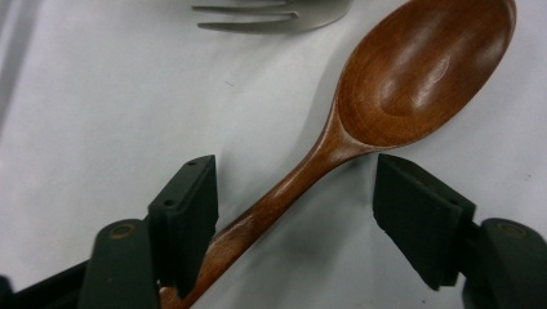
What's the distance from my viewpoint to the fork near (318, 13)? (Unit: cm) Maybe 10.5 centimetres.
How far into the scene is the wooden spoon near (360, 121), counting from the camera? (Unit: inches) Depth: 4.0 inches.
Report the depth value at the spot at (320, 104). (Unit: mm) About 108 millimetres.
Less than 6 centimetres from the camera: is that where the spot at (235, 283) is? No.
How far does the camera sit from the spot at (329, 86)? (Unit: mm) The depth is 107 millimetres.
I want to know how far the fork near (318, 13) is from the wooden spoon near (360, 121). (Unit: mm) 44 millimetres
